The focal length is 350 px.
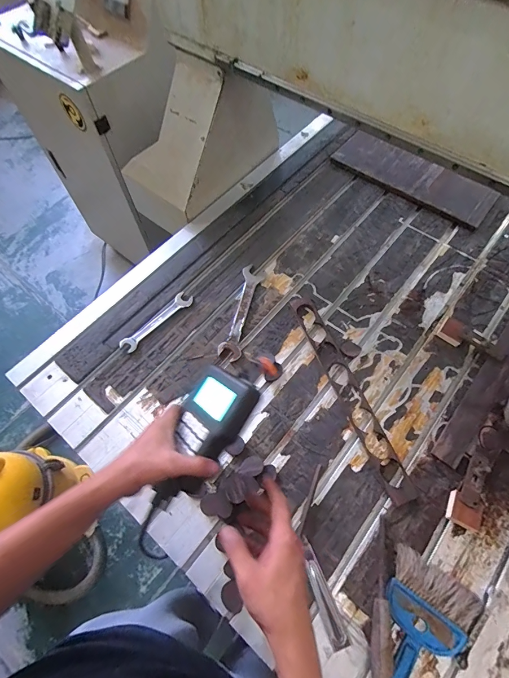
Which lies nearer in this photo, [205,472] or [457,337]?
[205,472]

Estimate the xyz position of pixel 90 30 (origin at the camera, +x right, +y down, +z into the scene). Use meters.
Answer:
(-0.501, -0.940, 1.064)

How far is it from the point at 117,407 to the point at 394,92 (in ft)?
2.473

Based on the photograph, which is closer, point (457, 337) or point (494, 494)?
point (494, 494)

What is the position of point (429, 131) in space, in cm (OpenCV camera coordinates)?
(27.8, -33.1, 55.6)

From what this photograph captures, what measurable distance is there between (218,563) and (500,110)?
31.81 inches

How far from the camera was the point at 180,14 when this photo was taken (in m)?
0.700

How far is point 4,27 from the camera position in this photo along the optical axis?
115.3 cm

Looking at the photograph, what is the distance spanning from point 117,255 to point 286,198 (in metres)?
1.282

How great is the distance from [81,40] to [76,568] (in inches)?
62.92

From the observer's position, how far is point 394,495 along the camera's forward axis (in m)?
0.630

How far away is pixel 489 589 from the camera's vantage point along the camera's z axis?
0.567m

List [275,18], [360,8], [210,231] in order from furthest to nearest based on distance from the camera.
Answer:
[210,231], [275,18], [360,8]

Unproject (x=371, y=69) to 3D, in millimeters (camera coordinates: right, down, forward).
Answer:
(185, -425, 550)

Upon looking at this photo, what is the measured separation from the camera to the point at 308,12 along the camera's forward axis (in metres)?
0.554

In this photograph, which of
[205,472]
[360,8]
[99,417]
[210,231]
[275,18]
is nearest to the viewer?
[205,472]

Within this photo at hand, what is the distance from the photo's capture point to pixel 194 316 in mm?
813

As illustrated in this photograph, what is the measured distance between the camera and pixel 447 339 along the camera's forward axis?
0.761 meters

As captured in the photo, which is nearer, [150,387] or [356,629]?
[356,629]

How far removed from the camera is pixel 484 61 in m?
0.456

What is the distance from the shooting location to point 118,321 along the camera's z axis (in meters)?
0.808

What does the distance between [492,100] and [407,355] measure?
0.457 metres

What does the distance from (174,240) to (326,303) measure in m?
0.430
